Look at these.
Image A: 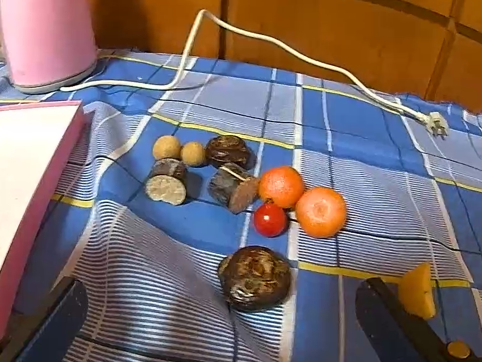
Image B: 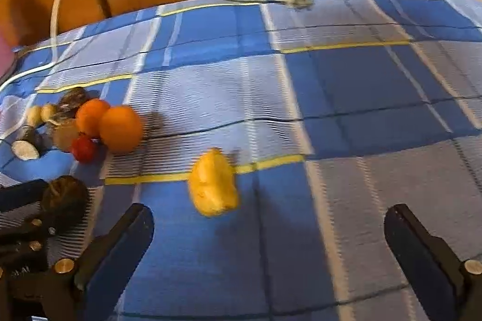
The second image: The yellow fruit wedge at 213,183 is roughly three centimetres across.
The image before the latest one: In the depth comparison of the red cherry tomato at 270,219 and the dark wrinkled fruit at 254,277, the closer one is the dark wrinkled fruit.
